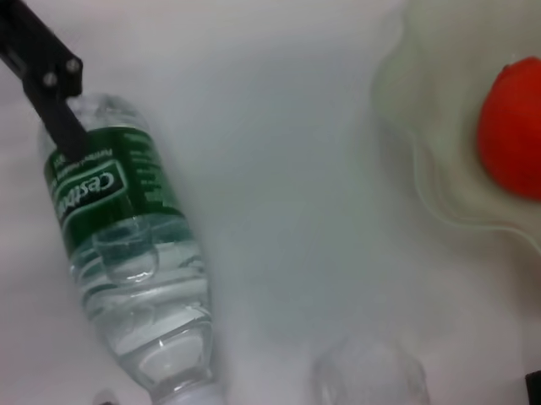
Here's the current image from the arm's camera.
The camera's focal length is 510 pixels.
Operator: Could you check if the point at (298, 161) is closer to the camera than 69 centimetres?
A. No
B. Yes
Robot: B. Yes
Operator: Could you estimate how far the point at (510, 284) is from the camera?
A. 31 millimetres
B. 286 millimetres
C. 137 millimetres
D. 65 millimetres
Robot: B. 286 millimetres
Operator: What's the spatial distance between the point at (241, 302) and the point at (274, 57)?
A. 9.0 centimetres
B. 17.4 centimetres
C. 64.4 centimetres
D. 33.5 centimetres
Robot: B. 17.4 centimetres
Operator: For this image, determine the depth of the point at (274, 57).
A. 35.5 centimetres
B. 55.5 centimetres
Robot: A. 35.5 centimetres
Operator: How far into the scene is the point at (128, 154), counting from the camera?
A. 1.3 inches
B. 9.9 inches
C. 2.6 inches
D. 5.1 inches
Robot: B. 9.9 inches
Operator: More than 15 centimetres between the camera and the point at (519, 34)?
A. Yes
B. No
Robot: A. Yes
